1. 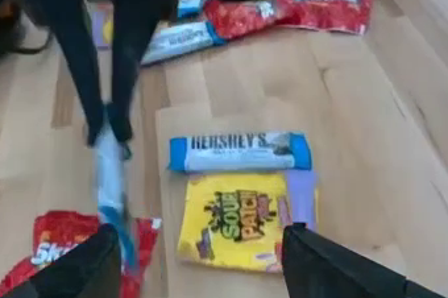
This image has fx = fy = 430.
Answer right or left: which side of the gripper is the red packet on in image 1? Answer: Right
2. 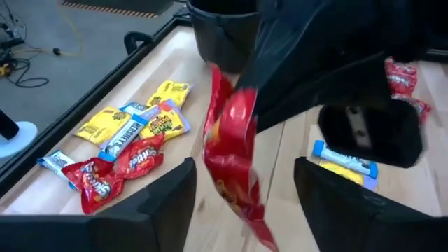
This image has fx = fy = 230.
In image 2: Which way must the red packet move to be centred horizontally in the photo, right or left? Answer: Right
